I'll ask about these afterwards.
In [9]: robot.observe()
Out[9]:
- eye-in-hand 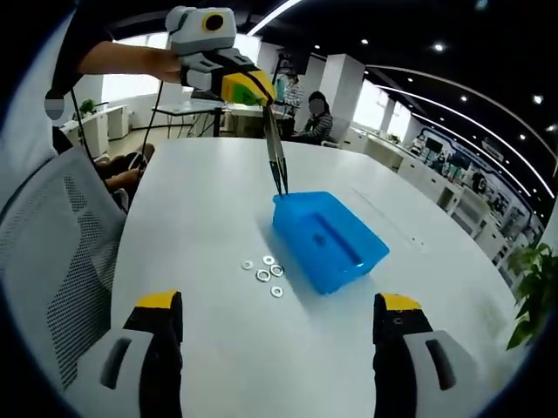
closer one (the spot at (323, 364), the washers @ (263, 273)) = the spot at (323, 364)
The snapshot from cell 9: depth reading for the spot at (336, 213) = 0.326 meters
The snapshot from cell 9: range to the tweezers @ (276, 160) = 0.179 meters
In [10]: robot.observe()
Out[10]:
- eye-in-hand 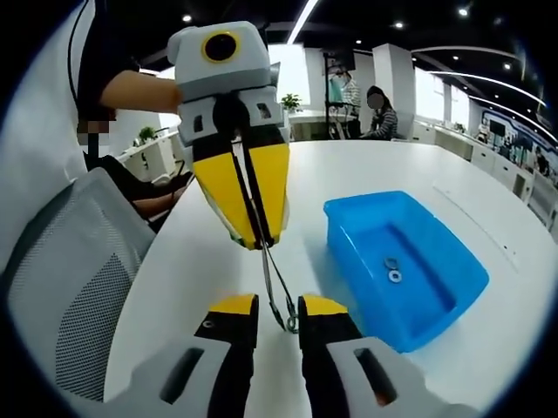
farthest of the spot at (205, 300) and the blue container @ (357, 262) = the spot at (205, 300)
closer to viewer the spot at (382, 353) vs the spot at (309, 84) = the spot at (382, 353)
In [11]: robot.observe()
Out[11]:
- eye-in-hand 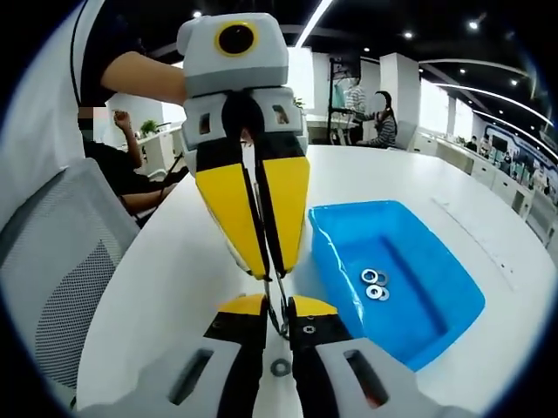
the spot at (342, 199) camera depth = 0.304 meters
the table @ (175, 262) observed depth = 0.185 meters
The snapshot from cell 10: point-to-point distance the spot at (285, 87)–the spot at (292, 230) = 4.381 meters
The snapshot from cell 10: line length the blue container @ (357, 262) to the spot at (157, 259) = 0.243 meters
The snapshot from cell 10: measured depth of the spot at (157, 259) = 0.206 meters
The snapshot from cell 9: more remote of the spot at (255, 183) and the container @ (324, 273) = the spot at (255, 183)
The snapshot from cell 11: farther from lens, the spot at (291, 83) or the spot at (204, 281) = the spot at (291, 83)
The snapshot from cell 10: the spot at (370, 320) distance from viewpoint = 0.117 meters
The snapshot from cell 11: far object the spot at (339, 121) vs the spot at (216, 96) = the spot at (339, 121)
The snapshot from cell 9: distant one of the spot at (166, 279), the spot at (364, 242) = the spot at (364, 242)
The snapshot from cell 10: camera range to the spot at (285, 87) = 3.520 meters
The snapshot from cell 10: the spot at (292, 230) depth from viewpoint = 0.242 meters
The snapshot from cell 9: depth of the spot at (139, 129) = 3.081 meters
